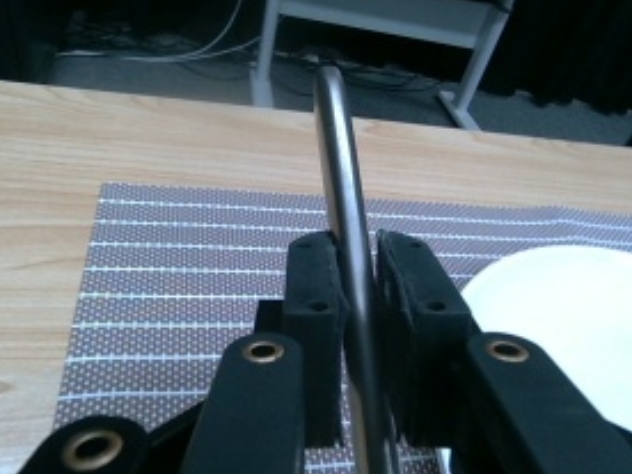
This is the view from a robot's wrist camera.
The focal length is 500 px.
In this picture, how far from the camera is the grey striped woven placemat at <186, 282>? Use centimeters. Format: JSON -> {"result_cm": 18.0}
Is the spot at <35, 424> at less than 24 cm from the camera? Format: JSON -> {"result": true}
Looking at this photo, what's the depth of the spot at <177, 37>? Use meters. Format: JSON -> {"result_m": 1.717}
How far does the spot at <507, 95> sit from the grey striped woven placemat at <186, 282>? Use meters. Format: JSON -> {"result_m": 2.148}
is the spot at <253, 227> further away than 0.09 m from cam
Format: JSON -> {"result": true}
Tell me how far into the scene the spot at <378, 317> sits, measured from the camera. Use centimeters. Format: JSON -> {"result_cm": 9.5}
